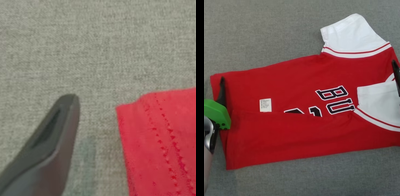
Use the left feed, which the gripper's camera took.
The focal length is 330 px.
What's the distance from my viewpoint to the point at <103, 159>? Answer in millimetres.
118 mm.
Estimate the camera's range to the point at <127, 87>. Answer in millimetres.
134 mm.
Measure the point at <103, 159> to the point at <34, 50>, straight line. Answer in millimetres.
63 mm.
Which one is closer up, the point at <92, 174> or the point at <42, 85>?
The point at <92, 174>.
Estimate the camera's range to the point at <34, 50>. Answer in millimetres.
153 mm.
